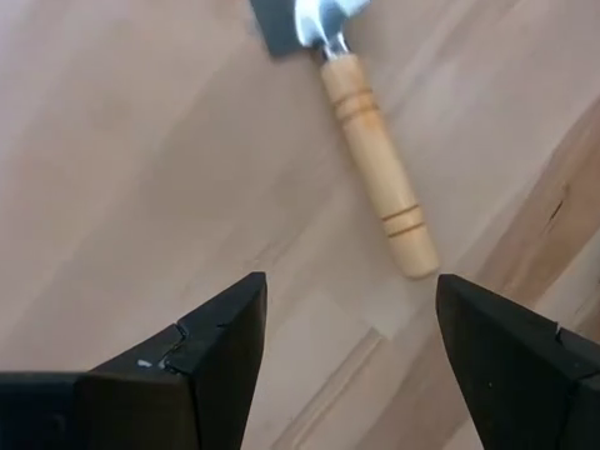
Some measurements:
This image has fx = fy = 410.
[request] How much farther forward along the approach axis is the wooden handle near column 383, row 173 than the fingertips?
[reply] Around 6.1 cm.
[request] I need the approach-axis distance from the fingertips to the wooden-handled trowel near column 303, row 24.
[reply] Around 8.4 cm.
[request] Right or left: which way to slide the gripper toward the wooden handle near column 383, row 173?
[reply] Right.
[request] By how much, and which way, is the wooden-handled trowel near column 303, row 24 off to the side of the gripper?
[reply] 1.5 cm to the left.
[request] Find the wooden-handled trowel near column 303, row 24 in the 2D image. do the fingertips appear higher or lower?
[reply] Lower.
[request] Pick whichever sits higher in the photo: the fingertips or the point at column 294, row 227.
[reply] The point at column 294, row 227.
